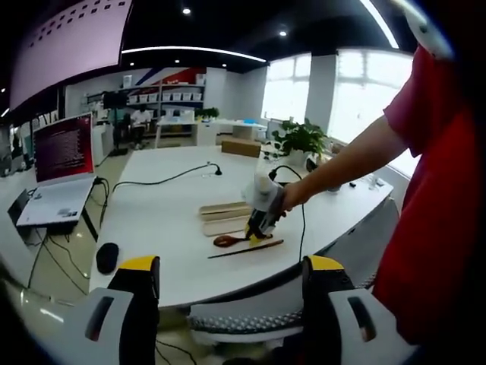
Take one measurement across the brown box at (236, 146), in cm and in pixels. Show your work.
True size: about 29.1 cm
Opposite edges: (222, 144), (259, 150)
Size in the image = sqrt((259 - 222)^2 + (150 - 144)^2) = 37 px
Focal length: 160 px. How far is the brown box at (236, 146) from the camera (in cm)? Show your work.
Depth = focal length * true size / size in the image = 160 * 29.1 / 37 = 125.8 cm
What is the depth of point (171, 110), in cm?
490.4
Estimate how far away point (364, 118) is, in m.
1.776
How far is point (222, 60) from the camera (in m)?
4.619
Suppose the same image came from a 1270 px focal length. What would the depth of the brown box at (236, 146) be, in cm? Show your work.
Depth = focal length * true size / size in the image = 1270 * 29.1 / 37 = 998.8 cm
